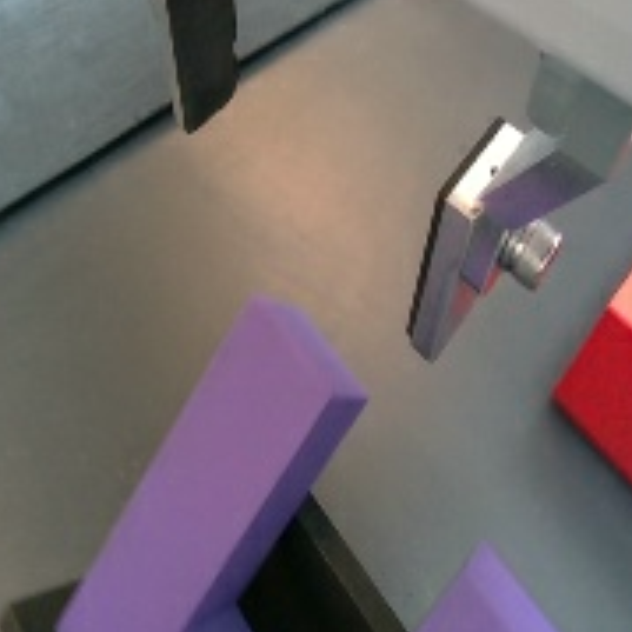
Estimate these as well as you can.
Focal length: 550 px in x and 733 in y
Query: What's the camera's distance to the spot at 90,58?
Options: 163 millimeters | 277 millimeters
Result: 277 millimeters
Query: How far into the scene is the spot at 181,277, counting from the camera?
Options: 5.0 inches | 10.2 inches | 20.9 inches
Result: 10.2 inches
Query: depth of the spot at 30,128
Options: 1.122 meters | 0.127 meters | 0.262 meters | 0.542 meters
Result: 0.262 meters
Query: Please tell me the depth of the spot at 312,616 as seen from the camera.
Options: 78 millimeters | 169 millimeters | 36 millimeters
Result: 169 millimeters
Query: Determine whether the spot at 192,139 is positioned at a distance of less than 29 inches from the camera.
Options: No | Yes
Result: Yes
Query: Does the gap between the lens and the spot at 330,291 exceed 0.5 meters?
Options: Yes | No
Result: No
